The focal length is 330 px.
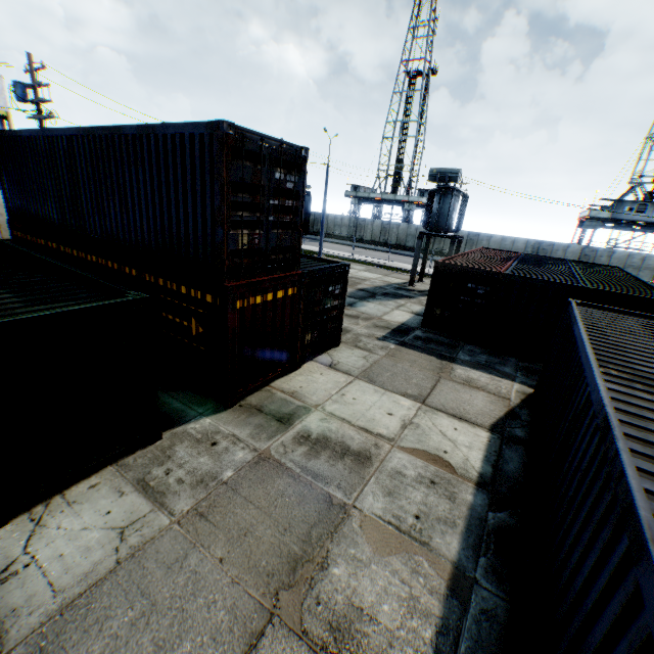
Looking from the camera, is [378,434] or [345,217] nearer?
[378,434]

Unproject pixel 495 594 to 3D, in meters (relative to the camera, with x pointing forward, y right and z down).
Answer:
(4.53, 2.33, 3.70)

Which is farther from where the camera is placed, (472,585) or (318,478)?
(318,478)

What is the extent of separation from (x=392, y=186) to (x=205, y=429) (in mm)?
56072

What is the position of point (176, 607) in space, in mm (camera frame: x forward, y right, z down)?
(4012, -1849, 3441)

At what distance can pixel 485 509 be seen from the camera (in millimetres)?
5840

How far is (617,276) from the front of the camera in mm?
16047

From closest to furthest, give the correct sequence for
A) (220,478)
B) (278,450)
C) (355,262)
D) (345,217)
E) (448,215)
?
(220,478) → (278,450) → (448,215) → (355,262) → (345,217)

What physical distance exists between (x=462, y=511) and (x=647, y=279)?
126ft

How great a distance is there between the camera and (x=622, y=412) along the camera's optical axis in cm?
381

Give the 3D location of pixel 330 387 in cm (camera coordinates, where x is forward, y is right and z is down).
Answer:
(916, 10, 170)

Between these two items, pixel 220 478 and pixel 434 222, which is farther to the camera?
pixel 434 222

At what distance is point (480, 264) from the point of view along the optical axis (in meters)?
15.1

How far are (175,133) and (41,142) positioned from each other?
667 cm

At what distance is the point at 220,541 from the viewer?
190 inches

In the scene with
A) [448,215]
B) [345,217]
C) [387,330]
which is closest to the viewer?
[387,330]

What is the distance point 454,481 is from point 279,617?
12.8ft

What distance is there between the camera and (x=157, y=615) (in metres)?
3.92

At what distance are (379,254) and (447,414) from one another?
31586mm

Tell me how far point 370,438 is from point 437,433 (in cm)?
170

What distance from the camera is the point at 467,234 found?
1508 inches

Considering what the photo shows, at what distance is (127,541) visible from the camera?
4691mm

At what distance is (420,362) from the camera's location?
11328 millimetres
